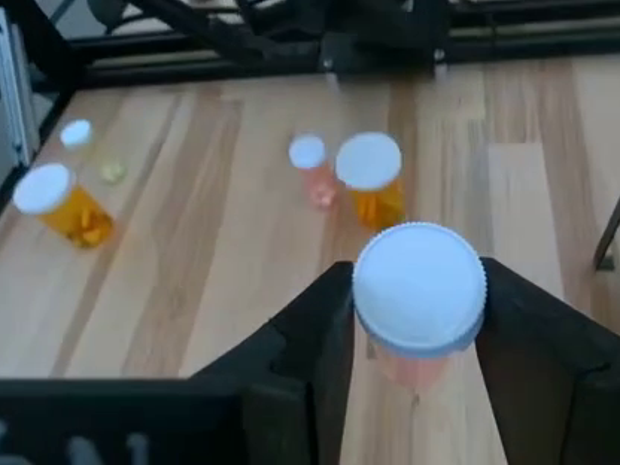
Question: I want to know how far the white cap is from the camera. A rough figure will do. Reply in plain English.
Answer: Depth: 0.09 meters.

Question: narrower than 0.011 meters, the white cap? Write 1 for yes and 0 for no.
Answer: 0

